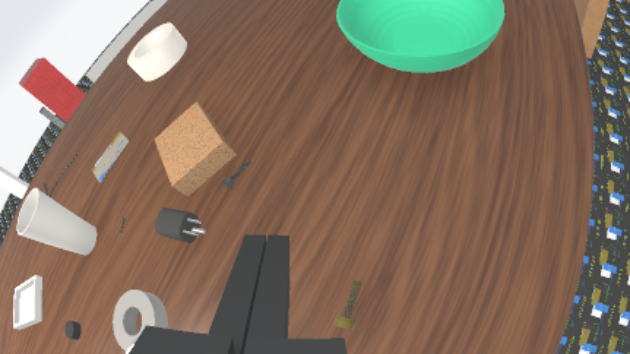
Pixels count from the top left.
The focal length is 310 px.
Prompt: Tell me whether the roll of tape at 130,313 sits left of the fingers.
Response: Yes

Prompt: How far ahead of the fingertips, along the approach axis, is the roll of tape at 130,313, in centimetres?
Response: About 13.6 centimeters

Prompt: To center the cap on the gripper's axis, what sideways and vertical motion is required, in centimetres?
Response: 27.8 centimeters to the left, then 21.5 centimeters down

Prompt: 20 centimeters forward along the gripper axis — would that still leave it short of the charger?
Response: No

Prompt: I need to point straight at the bolt at 348,310. How much left/right, how much up/down, in centimetres?
Response: 4.9 centimeters to the right, then 9.1 centimeters down

Prompt: For a straight-on approach to the box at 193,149, what lateral and vertical repositioning does the gripper need first, in centimetres?
Response: 10.3 centimeters to the left, then 0.6 centimeters up

Prompt: Is the cup positioned to the left or right of the gripper in this frame?
Response: Left

